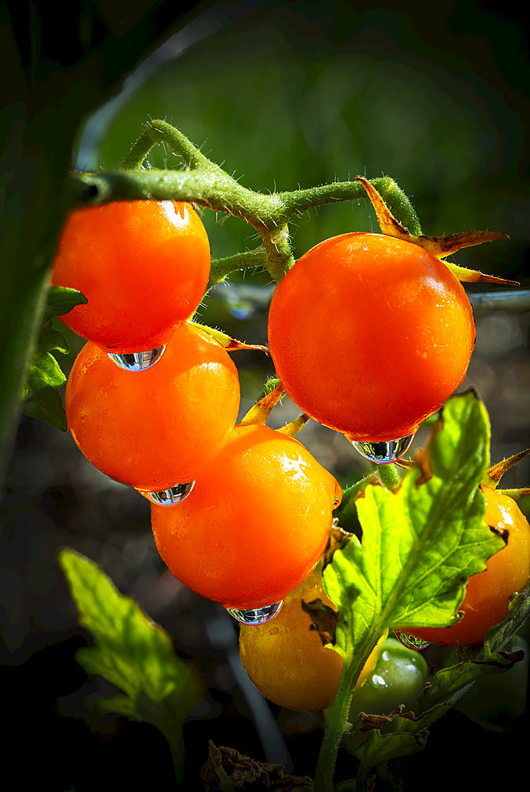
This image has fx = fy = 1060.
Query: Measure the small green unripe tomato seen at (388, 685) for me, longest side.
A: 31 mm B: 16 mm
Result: B: 16 mm
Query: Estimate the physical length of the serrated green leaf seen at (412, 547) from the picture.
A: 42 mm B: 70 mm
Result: A: 42 mm
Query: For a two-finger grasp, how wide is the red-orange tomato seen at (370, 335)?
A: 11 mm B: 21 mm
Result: B: 21 mm
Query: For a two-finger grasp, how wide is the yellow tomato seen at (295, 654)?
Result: 19 mm
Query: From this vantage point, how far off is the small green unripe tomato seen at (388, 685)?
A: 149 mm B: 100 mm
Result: A: 149 mm
